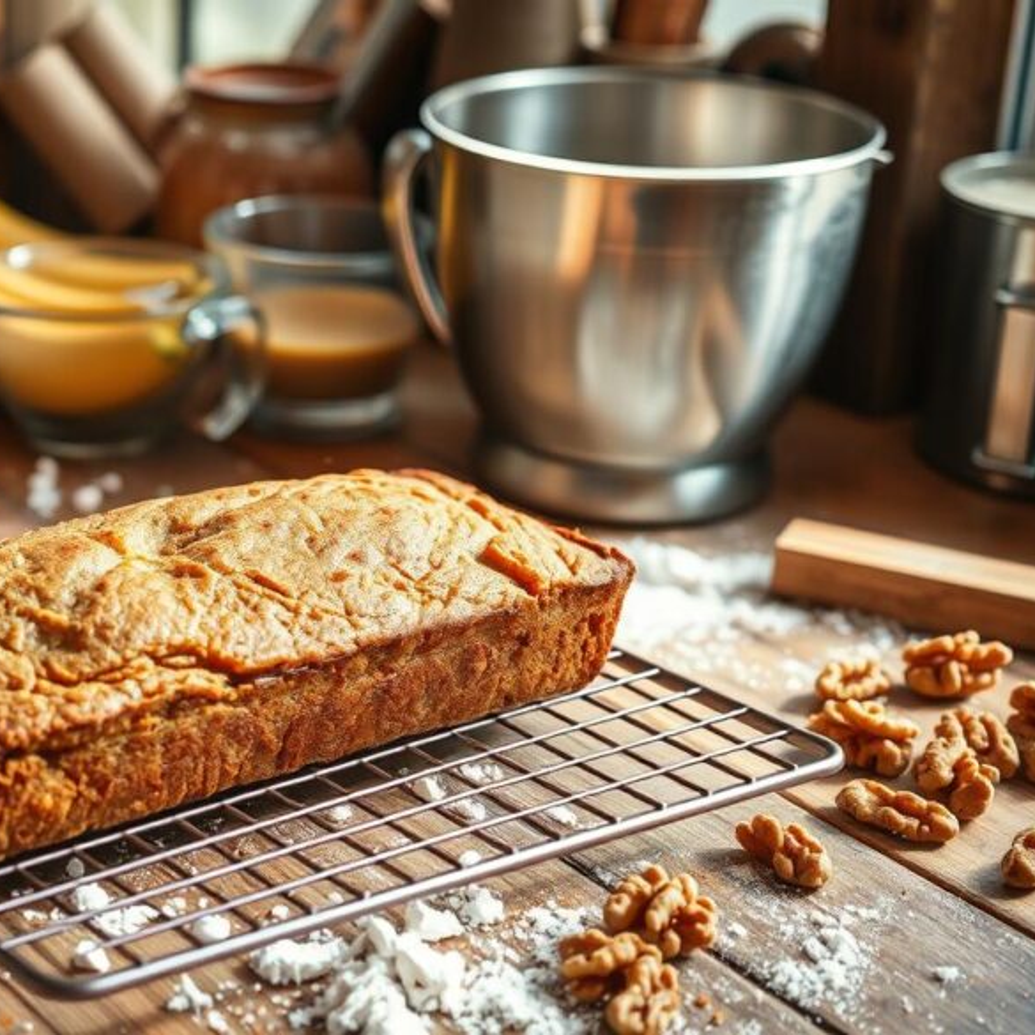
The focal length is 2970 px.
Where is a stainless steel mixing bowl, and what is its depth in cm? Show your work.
Location: (630, 275)
Edge pixels: (551, 510), (703, 75)
Apparent size = √((703 - 551)² + (510 - 75)²) = 461 px
Physical size ≈ 17.3 cm
Depth = focal length · physical size / apparent size = 2970 · 17.3 / 461 = 111.5 cm
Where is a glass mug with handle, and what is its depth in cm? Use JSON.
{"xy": [114, 342], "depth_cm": 118.2}
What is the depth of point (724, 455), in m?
1.14
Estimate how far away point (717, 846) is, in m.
0.93
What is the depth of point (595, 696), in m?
0.99
